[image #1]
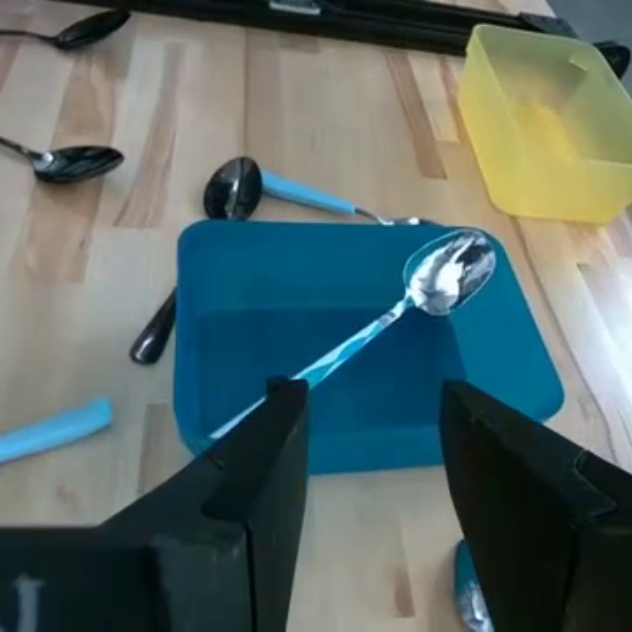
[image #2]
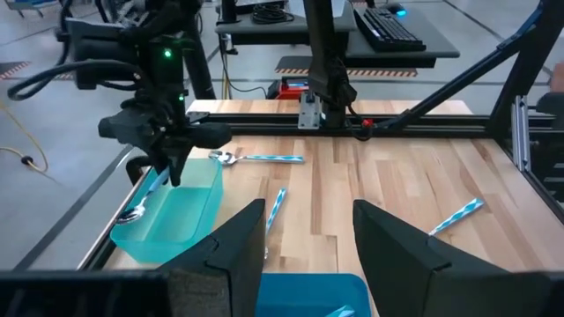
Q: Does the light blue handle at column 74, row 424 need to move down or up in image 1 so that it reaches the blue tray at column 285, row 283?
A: Up.
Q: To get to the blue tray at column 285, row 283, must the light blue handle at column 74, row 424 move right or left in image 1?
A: Right.
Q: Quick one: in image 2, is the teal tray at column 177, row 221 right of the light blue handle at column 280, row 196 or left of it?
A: Left.
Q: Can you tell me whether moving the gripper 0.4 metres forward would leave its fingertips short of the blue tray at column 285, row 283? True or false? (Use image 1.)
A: False.
